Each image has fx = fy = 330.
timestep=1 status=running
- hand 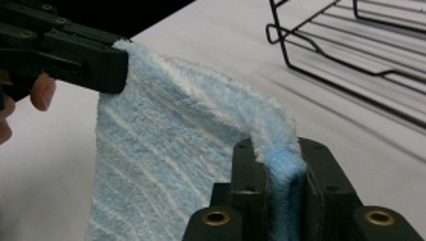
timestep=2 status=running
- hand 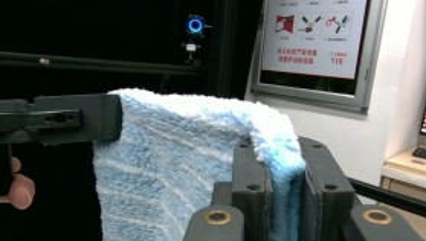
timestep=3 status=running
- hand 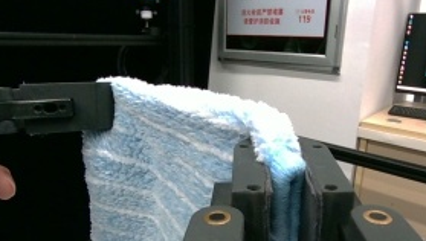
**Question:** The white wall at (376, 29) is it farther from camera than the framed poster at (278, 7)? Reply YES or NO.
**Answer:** NO

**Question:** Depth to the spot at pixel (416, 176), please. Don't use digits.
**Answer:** eight hundred fifty-three millimetres

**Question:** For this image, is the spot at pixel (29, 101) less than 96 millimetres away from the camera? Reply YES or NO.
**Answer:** NO

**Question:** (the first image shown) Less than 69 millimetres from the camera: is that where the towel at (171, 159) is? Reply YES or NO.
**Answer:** NO

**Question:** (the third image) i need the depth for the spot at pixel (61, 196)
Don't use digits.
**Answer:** one thousand four hundred fifty-six millimetres

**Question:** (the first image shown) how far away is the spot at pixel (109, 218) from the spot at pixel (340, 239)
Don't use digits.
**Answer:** one hundred fifty-one millimetres

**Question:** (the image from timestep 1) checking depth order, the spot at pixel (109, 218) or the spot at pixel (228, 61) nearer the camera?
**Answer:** the spot at pixel (109, 218)

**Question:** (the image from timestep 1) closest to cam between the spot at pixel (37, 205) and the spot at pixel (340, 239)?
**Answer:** the spot at pixel (340, 239)

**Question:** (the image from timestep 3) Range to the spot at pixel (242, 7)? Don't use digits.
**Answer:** one thousand five hundred twenty millimetres

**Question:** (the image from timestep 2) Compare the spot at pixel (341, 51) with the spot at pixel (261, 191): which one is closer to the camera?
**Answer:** the spot at pixel (261, 191)

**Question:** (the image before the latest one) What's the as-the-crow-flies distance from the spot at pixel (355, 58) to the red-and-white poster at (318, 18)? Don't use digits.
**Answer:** two hundred fifty millimetres

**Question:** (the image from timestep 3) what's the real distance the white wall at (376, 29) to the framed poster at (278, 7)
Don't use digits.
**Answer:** four hundred seven millimetres

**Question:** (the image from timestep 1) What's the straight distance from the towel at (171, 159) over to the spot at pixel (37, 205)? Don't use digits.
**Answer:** two hundred seventeen millimetres

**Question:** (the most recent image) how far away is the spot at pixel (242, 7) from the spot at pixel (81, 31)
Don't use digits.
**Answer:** six hundred seventy-eight millimetres

